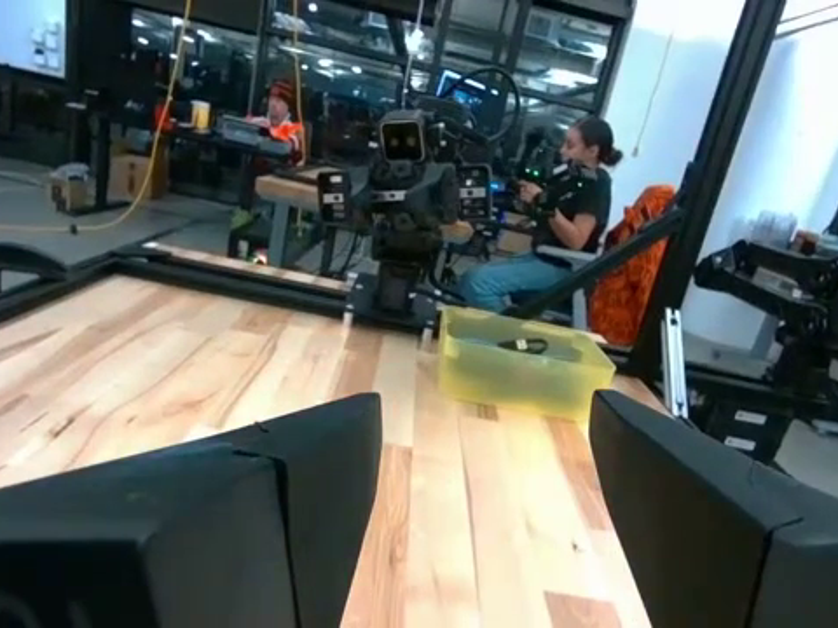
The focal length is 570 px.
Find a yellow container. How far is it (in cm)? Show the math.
Location: (545, 384)
Endpoints: (441, 350), (611, 380)
Apparent span = sqrt((611 - 441)**2 + (380 - 350)**2) = 173 px
Actual span ~ 18.6 cm
Depth = focal length * actual span / apparent span = 570 * 18.6 / 173 = 61.3 cm
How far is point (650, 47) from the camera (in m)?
4.188
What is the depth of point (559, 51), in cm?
452.3
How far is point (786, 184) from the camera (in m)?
3.905
